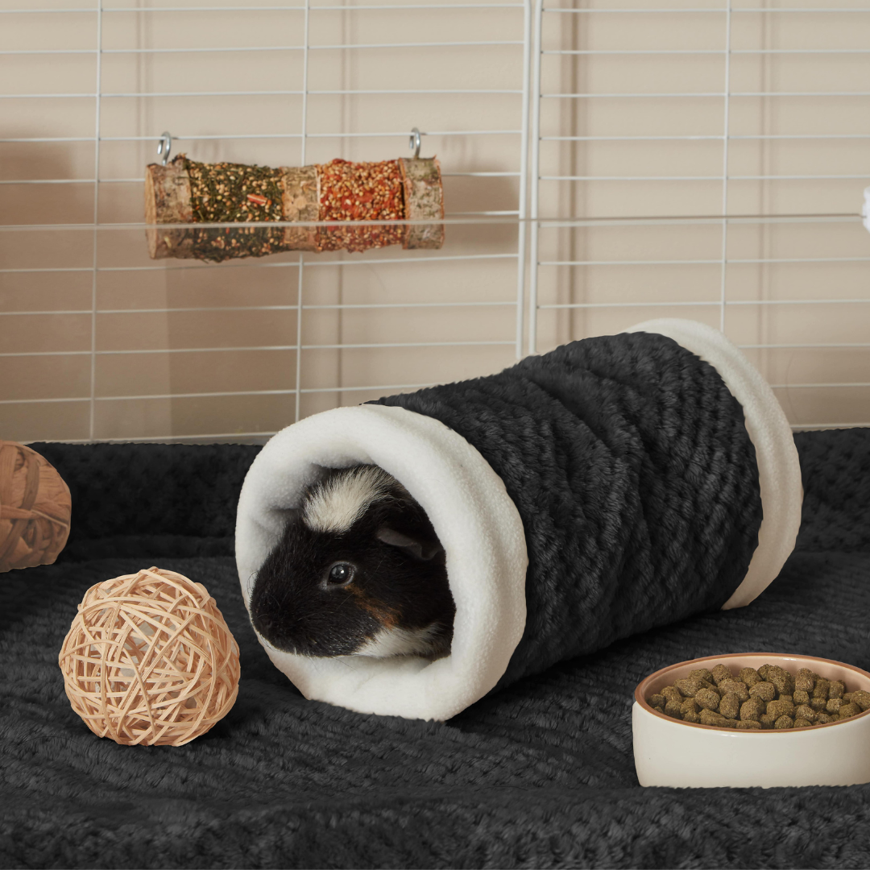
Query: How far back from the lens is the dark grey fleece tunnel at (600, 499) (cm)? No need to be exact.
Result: 66 centimeters
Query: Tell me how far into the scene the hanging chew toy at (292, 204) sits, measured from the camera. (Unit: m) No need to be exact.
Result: 0.94 meters
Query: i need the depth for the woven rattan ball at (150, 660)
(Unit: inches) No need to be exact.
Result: 23 inches
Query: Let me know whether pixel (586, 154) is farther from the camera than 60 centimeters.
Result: yes
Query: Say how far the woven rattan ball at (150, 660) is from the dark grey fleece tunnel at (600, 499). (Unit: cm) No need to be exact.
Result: 22 centimeters
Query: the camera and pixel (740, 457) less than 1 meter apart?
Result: yes
